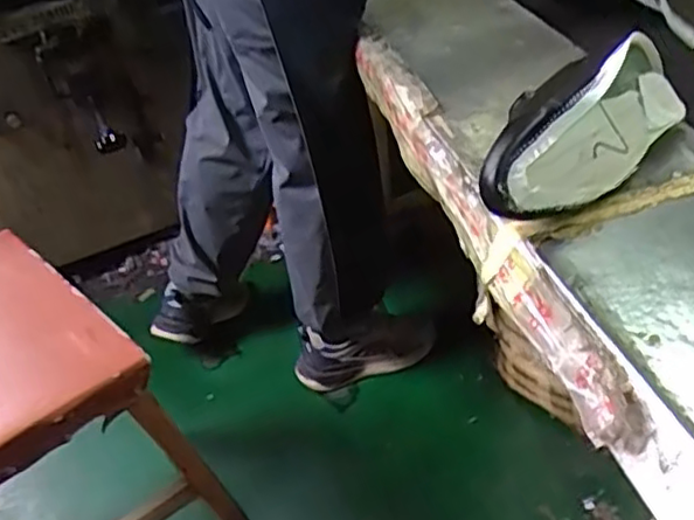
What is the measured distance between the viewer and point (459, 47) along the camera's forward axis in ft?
3.310

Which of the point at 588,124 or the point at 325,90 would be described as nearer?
the point at 588,124

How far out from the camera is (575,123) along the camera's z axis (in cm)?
63.1

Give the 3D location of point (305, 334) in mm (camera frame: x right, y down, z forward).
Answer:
(-76, 139, 1412)

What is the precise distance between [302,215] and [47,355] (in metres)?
0.471

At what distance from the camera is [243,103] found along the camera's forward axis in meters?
1.347

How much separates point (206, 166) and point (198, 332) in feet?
1.157

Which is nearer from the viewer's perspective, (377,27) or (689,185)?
(689,185)

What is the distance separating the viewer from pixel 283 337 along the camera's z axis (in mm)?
1603

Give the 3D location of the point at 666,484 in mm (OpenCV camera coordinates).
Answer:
(193, 135, 446)

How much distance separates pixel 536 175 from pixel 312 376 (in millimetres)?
921

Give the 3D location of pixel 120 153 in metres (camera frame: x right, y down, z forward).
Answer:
(-0.486, -0.228, 1.676)

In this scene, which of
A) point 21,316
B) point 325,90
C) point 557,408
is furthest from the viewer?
point 557,408

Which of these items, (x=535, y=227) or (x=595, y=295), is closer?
(x=595, y=295)

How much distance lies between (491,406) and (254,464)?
0.445m

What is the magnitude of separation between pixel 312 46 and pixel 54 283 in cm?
44.5

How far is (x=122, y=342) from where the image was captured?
86.6cm

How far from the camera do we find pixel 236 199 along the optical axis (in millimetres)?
1435

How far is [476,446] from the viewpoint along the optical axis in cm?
132.9

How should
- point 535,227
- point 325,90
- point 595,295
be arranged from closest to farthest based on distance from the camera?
point 595,295, point 535,227, point 325,90

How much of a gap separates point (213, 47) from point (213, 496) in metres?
0.680

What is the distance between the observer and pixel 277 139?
1170 millimetres

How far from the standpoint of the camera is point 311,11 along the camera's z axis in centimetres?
99.8
